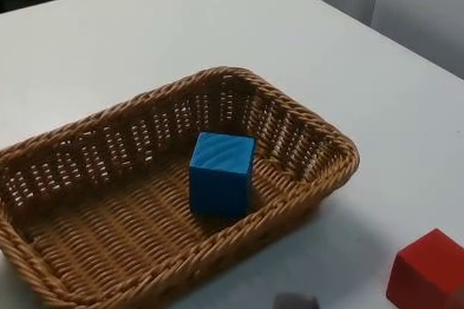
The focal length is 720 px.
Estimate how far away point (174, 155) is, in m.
0.700
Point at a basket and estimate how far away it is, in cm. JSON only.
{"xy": [80, 204], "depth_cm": 63.6}
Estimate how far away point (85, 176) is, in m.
0.644
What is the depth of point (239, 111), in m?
0.722
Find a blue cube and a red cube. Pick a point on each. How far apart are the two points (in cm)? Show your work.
Blue cube: pixel (222, 157), depth ≈ 60.9 cm
Red cube: pixel (435, 275), depth ≈ 53.9 cm
Difference across the image ≈ 18.3 cm
Depth difference = 60.9 − 53.9 = 7.0 cm
Distance = √(difference across the image² + depth difference²) = √(18.3² + 7.0²) = 19.6 cm
